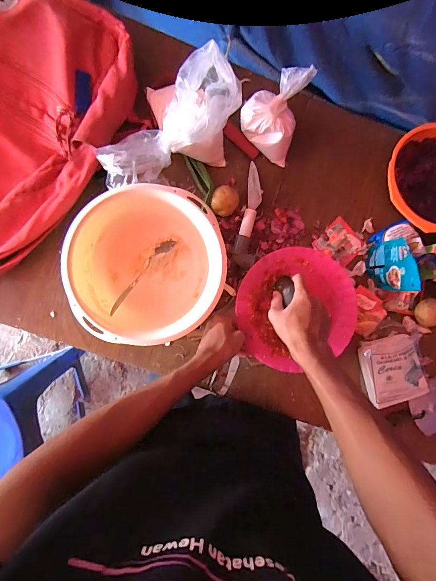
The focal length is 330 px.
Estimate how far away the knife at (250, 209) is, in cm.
60.8
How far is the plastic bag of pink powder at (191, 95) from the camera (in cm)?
54.0
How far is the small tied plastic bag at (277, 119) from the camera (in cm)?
55.6
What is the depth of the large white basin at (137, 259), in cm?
54.7
